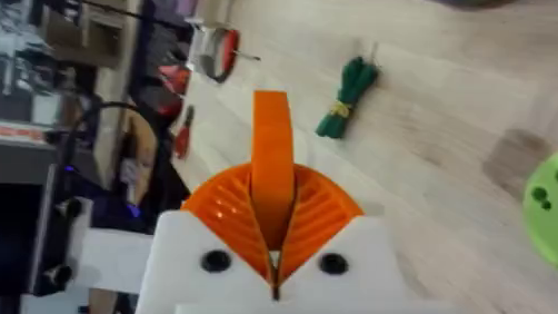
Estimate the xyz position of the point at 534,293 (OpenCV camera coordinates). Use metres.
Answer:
(0.185, 0.099, 0.302)

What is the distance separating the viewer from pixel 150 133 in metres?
1.393

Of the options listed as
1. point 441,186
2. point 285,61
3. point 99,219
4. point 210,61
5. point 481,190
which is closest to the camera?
point 481,190

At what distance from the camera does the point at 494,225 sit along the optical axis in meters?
0.332

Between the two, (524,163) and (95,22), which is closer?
(524,163)

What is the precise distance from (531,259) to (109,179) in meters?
1.718

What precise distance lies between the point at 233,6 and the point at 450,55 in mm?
514

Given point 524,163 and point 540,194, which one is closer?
point 540,194

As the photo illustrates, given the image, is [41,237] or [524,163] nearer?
[524,163]

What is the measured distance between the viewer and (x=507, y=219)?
32.4cm

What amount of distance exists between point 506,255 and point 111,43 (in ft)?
7.268

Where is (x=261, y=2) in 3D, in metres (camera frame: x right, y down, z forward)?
(-0.030, -0.264, 0.693)

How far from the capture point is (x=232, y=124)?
739 mm

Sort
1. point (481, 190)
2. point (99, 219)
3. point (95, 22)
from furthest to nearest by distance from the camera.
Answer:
point (95, 22) → point (99, 219) → point (481, 190)

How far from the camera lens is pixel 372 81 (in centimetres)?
45.9

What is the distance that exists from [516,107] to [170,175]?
110.6 centimetres

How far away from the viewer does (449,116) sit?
0.375 m

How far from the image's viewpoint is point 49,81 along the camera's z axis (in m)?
3.469

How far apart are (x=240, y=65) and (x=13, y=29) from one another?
13.316 feet

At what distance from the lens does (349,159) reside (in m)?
0.478

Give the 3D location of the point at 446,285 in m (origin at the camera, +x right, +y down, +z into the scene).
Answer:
(0.146, 0.112, 0.361)

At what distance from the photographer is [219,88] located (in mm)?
801

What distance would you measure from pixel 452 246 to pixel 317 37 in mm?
325
